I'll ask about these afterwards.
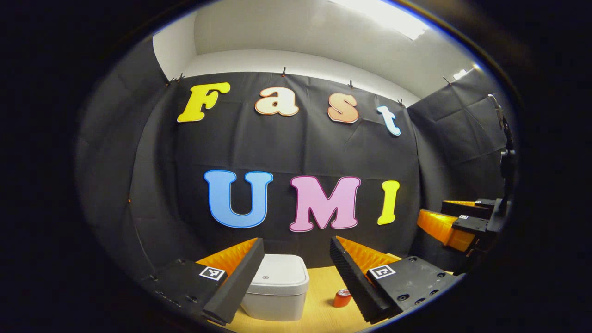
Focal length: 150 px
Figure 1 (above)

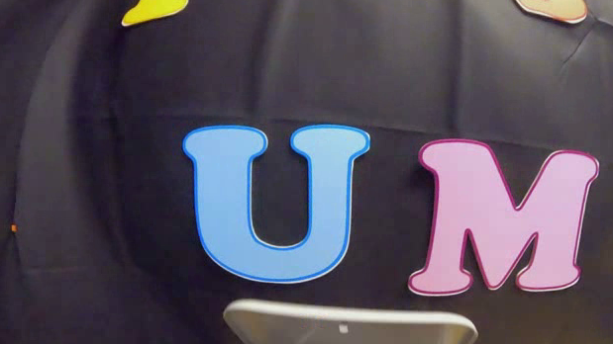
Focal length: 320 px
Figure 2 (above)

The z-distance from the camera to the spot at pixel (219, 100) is 55.5 centimeters.
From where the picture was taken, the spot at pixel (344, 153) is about 51.2 centimeters away.
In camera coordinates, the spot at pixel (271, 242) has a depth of 55.1 centimeters.
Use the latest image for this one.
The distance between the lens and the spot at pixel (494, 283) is 46.7 centimeters.
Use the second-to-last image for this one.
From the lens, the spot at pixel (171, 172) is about 58.3 centimeters away.
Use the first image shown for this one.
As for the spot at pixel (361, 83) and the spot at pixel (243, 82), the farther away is the spot at pixel (361, 83).
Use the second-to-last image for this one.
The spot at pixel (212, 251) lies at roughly 60.8 centimeters from the camera.
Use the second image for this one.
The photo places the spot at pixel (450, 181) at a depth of 47.7 centimeters.
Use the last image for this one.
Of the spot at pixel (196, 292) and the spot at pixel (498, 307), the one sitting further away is the spot at pixel (196, 292).
